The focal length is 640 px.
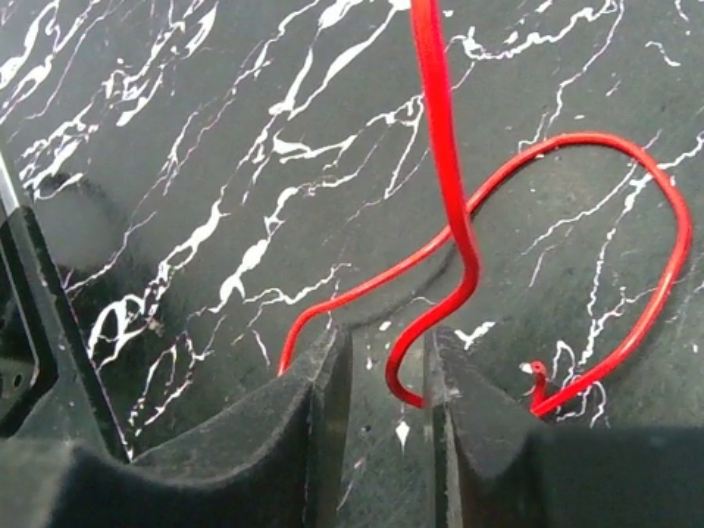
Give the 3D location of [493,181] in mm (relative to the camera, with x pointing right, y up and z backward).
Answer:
(45, 26, -199)

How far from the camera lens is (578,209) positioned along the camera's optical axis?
0.592 ft

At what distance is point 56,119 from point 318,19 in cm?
19.1

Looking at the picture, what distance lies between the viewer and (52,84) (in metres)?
0.404

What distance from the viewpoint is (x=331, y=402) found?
10.6cm

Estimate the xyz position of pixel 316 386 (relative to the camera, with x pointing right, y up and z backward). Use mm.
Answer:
(-6, -20, -106)

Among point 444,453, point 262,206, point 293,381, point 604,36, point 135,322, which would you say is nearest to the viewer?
point 444,453

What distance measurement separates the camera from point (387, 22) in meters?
0.252

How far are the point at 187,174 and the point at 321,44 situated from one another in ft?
0.274

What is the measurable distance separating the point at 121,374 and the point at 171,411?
3.8 centimetres

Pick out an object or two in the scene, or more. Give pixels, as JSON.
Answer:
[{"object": "red cable", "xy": [429, 83]}]

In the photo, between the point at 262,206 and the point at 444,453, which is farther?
the point at 262,206

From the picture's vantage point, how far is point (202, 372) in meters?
0.249

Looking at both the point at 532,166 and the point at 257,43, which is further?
the point at 257,43

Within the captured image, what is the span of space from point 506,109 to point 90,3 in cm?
31.5

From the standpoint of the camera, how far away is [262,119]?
27.7cm

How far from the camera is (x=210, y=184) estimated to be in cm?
28.3

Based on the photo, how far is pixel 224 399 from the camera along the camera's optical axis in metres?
0.238
